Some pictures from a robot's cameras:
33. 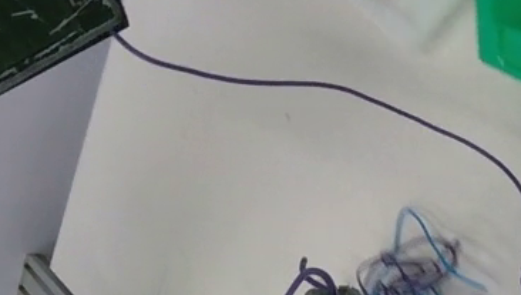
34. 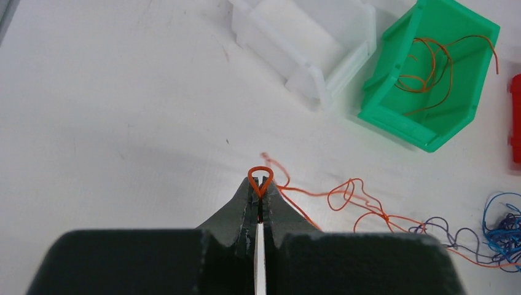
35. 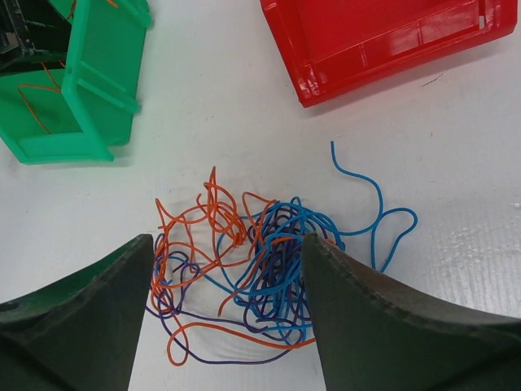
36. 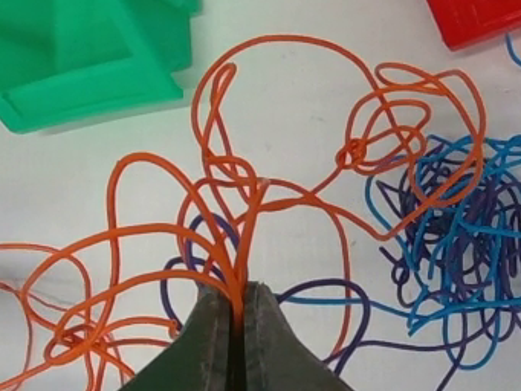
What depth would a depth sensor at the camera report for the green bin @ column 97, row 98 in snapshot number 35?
27.2cm.

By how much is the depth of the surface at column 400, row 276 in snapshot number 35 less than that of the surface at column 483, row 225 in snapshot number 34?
17.9cm.

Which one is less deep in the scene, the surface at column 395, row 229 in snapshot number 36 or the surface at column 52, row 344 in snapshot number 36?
The surface at column 395, row 229 in snapshot number 36.

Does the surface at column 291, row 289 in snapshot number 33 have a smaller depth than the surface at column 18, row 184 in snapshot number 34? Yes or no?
No.

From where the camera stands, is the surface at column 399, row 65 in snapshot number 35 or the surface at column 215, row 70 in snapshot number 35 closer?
The surface at column 399, row 65 in snapshot number 35.

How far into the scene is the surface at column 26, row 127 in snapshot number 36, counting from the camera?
38.2cm.

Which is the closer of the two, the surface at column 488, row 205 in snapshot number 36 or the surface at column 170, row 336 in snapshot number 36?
The surface at column 488, row 205 in snapshot number 36.

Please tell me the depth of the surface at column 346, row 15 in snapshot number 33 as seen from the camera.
43.7cm.

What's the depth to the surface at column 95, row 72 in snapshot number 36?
34.2cm.

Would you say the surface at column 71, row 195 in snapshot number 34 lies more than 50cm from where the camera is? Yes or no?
No.

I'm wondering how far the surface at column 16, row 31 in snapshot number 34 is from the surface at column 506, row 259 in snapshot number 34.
74.6cm.

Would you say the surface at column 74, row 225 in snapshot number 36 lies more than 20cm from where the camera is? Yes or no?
Yes.

